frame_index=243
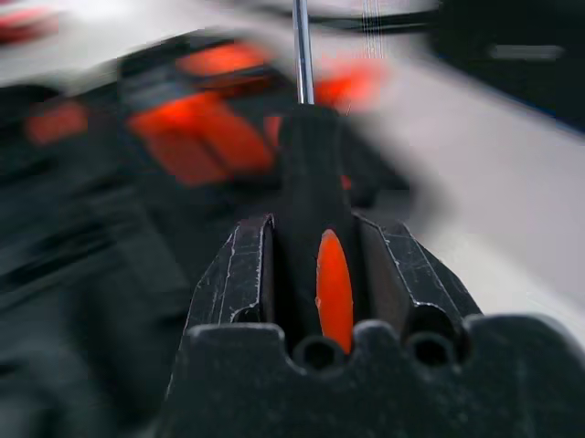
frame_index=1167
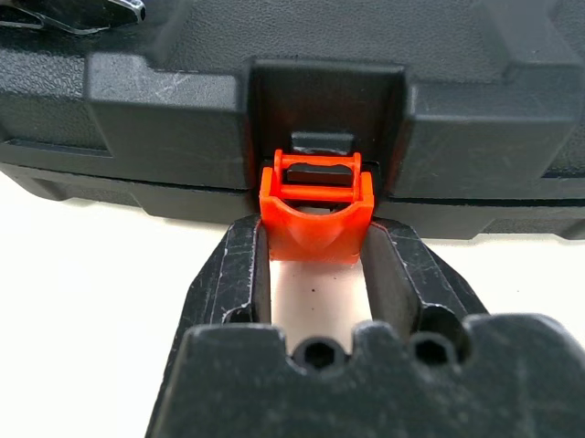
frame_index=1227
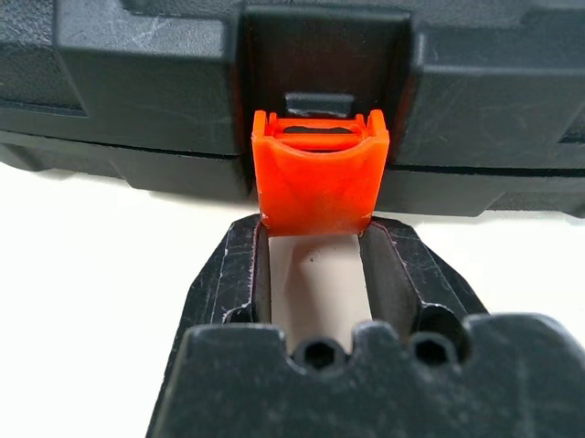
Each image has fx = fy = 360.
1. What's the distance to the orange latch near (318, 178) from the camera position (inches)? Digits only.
3.2
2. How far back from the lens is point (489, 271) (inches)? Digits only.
4.4
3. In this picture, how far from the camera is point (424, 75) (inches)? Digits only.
2.7
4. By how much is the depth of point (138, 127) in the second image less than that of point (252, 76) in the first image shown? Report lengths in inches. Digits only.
7.7
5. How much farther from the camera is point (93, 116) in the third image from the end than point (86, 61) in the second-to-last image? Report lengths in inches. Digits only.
6.2
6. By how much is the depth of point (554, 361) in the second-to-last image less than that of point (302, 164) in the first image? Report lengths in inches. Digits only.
2.3
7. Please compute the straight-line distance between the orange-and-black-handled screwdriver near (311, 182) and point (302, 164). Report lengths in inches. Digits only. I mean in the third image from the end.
0.3
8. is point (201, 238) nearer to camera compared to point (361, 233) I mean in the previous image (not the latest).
no
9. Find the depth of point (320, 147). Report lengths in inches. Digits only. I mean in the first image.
4.3
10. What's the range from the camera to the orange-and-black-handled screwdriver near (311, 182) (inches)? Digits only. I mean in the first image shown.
4.0
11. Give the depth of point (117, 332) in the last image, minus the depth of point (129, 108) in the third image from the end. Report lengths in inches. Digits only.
-5.8
